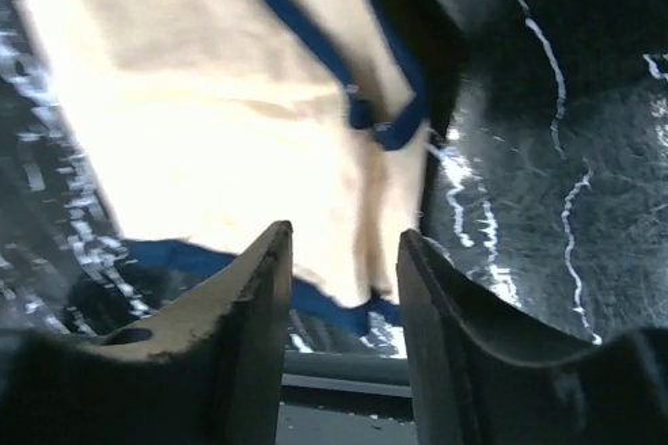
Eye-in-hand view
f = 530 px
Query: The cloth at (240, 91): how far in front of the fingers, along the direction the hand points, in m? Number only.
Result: 0.060
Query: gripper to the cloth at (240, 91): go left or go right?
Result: left
